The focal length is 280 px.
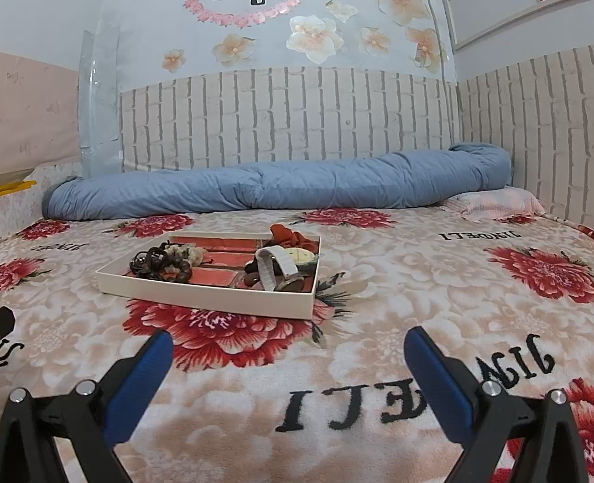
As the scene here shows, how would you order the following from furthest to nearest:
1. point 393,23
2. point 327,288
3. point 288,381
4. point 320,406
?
point 393,23, point 327,288, point 288,381, point 320,406

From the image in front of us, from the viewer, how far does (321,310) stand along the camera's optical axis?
340 mm

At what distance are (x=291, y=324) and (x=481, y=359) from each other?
0.215m

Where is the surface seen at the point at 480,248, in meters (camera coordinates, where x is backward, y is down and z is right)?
(-0.517, 0.014, 0.399)

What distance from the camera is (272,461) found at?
139mm

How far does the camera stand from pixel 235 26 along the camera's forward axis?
109.0cm

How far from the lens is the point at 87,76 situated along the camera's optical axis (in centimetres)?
103.2

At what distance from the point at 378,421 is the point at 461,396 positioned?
5.48 inches

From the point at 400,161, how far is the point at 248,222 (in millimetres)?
599

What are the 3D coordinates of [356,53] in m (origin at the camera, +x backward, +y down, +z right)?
(-1.162, -0.941, 0.306)

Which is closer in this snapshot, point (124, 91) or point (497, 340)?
point (497, 340)

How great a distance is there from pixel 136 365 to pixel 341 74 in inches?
56.64

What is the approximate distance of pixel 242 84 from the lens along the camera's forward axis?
119.1 cm

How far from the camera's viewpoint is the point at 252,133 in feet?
4.159

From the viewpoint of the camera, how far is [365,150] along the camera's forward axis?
1313 mm

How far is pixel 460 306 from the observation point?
0.311 meters

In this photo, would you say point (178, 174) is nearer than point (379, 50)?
Yes

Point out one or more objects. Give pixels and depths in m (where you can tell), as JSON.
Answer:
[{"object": "pink pillow", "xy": [497, 202], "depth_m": 0.793}, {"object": "white watch band", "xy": [275, 269]}, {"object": "rust-red scrunchie", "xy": [287, 233], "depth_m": 0.495}, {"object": "shallow cream tray", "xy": [195, 294], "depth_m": 0.326}, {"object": "rolled blue quilt", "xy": [287, 184], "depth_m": 0.918}]
